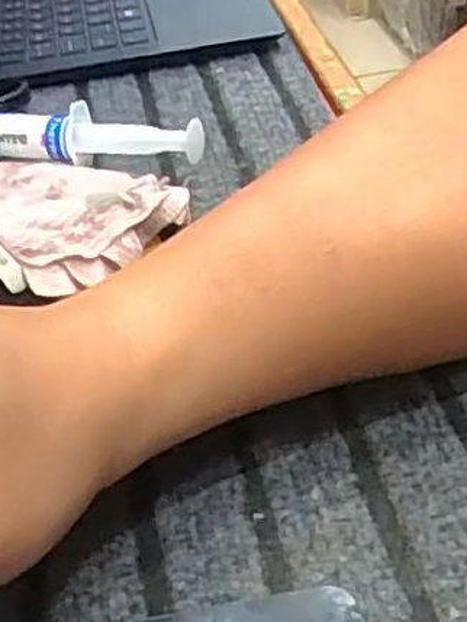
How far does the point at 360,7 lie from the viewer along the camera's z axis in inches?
109.22

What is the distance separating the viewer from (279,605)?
0.240 m

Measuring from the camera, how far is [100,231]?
0.321 metres

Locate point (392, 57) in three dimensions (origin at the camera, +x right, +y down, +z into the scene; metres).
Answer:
(0.437, -0.707, 2.552)

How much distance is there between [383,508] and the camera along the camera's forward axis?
268 mm

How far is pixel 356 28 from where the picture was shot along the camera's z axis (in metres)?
2.672

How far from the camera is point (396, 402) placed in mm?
300

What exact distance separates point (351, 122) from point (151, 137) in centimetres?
13.4

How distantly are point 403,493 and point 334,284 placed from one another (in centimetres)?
6.9

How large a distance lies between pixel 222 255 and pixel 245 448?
0.069 meters

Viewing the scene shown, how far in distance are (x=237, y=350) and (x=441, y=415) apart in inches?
3.47

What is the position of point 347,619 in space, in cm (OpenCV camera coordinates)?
(3.0, 8.4, 23.7)

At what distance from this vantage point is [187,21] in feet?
1.762

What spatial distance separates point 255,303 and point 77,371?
0.058 m

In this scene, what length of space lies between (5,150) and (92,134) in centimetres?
4.9

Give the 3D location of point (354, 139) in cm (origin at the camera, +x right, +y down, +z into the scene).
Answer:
(3.8, -5.5, 29.3)

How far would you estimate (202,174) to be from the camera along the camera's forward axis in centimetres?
42.3

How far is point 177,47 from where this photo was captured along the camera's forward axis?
519mm
